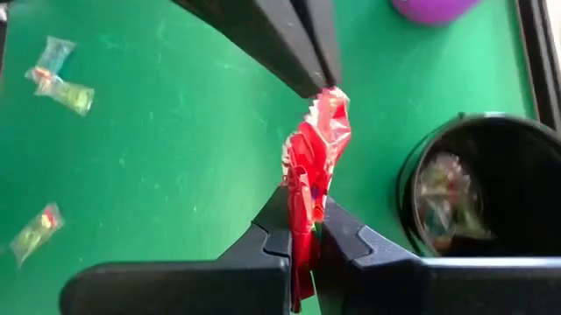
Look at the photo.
A string stretched from the surface at <224, 78> to the black bowl at <478, 197> would measure 13.6 in.
The range from the camera to the surface at <63, 52> is 15.6 in.
From the lens, the black bowl at <478, 197> is about 13.1 in away.
A straight line from the surface at <99, 157> to the surface at <129, 257> would be 5.4 in long.
The surface at <129, 257> appears at a camera distance of 13.8 in.
Along the camera's viewing axis, the surface at <224, 78> is 15.0 in out.
Of the surface at <219, 288> and the surface at <136, 103>, the one sitting further away is the surface at <136, 103>.
Along the camera's viewing axis, the surface at <99, 157> is 14.7 in out.
